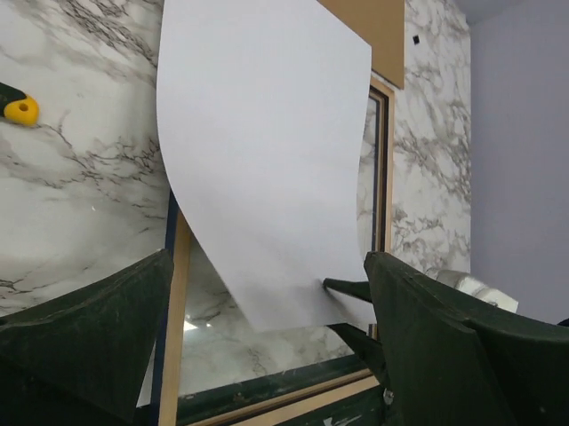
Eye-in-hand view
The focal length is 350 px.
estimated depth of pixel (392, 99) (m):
0.542
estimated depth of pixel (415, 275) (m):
0.111
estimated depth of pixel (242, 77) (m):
0.356
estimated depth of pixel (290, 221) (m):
0.370
